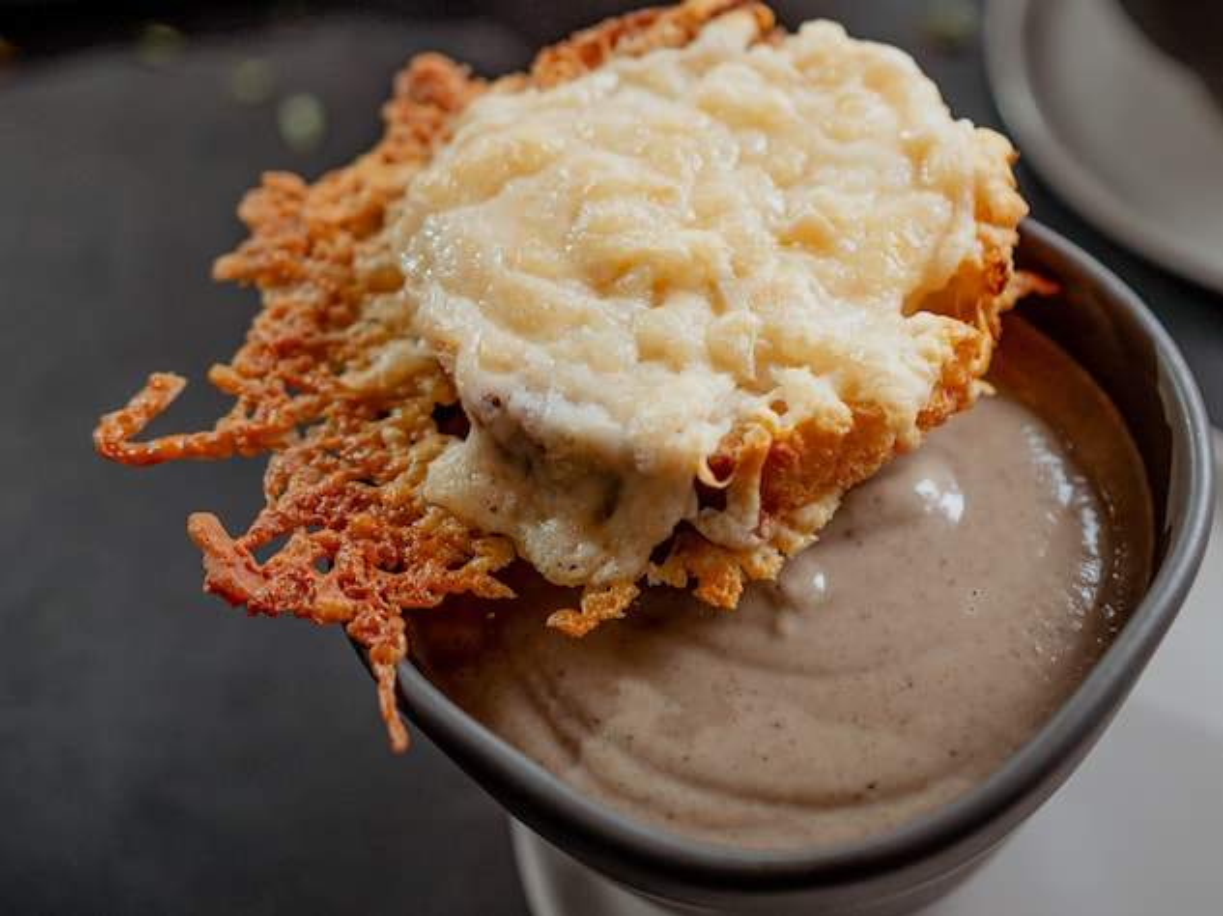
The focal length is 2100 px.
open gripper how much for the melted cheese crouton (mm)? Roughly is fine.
80

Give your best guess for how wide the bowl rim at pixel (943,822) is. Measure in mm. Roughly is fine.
80

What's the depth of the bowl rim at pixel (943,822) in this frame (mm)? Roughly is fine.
230

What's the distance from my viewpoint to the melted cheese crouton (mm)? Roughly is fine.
255

